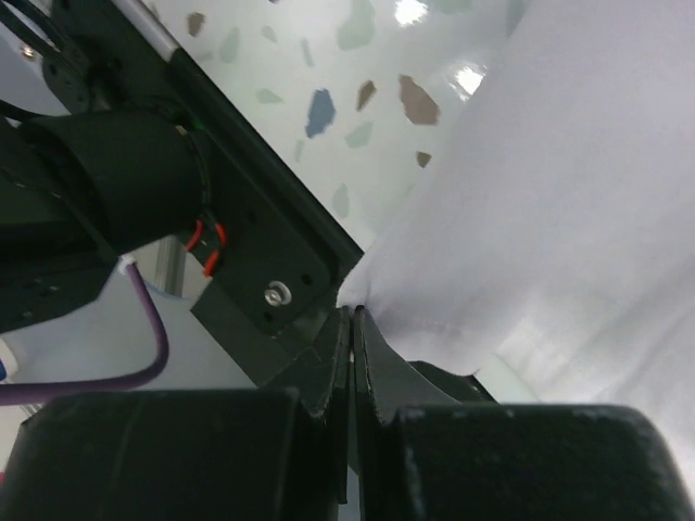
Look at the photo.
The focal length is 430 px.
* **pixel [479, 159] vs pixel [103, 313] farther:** Pixel [103, 313]
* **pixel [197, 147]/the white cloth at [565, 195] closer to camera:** The white cloth at [565, 195]
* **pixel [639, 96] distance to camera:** 12.7 centimeters
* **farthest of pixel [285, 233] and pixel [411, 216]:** Pixel [285, 233]
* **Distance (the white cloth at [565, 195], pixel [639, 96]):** 3.6 centimeters
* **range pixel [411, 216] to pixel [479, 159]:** 3.2 centimeters
